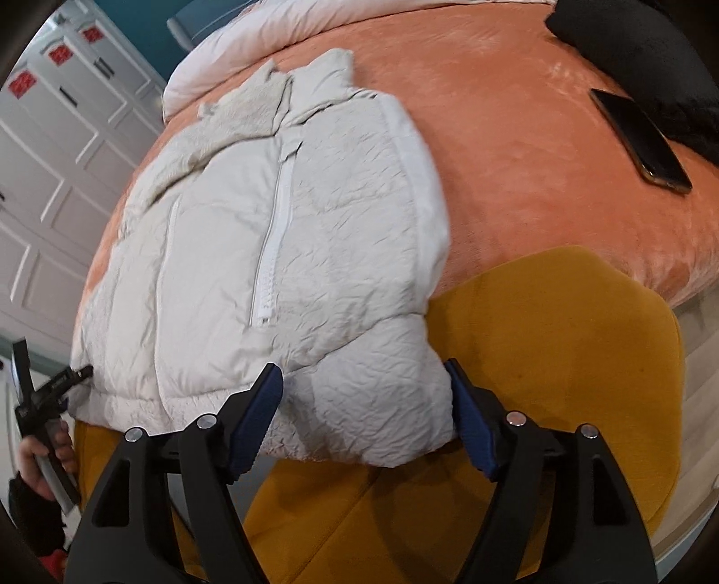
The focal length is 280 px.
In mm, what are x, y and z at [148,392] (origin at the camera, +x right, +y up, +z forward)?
(-182, -85, 178)

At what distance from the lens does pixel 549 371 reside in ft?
0.306

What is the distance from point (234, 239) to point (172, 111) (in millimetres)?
1203

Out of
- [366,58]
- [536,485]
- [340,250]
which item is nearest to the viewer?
[536,485]

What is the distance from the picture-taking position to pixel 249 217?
196mm

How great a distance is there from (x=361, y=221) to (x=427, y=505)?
0.457 feet

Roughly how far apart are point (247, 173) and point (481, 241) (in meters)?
0.204

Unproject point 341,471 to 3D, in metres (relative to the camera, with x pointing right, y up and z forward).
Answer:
(-0.008, -0.083, 0.111)

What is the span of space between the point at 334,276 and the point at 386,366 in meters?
0.051

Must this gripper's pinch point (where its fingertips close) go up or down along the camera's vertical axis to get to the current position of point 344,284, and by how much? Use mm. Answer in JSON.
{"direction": "up", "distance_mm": 41}

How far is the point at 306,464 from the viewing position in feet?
0.384

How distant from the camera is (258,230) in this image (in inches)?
7.37

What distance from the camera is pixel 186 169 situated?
0.298 meters

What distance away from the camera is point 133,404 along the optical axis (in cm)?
18.0

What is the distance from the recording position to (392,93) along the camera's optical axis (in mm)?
270

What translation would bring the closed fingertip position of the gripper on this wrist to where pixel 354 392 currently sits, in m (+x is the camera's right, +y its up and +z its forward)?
(-0.003, 0.001, -0.034)

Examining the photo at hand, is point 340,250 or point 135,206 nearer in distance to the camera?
point 340,250

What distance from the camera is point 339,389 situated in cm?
9.8

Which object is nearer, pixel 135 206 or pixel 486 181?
pixel 486 181

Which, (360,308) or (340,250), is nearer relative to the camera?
(360,308)

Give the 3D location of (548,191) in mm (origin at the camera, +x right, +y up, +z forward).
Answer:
(136, 74, 155)

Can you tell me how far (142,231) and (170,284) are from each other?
15.2 cm

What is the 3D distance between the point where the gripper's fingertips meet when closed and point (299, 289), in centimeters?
5.0

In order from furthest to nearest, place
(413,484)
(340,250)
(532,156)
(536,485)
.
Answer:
(532,156)
(340,250)
(413,484)
(536,485)

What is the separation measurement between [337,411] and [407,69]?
1.368 ft

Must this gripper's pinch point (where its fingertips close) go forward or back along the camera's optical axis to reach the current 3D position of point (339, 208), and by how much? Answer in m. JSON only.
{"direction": "forward", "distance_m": 0.026}

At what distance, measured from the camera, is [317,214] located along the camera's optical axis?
162mm
